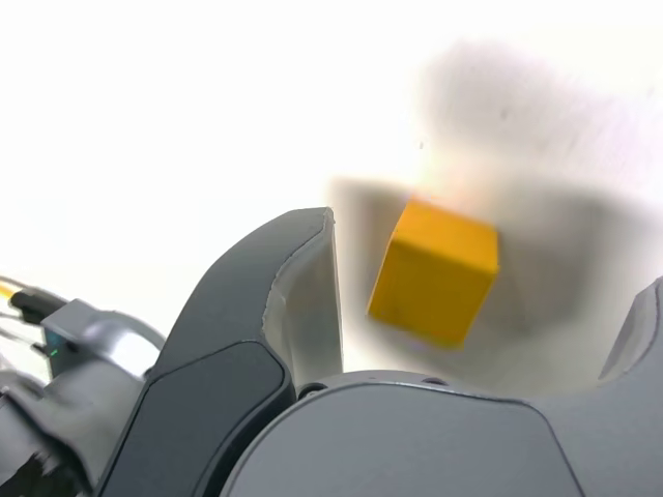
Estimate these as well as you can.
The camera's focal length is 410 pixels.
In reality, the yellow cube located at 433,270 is 39 millimeters wide.
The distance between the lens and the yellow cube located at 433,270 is 149 millimeters.
